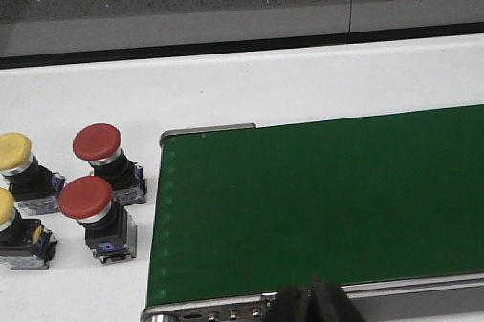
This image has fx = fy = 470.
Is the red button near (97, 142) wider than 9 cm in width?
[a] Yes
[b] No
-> b
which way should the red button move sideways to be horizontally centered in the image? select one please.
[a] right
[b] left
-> a
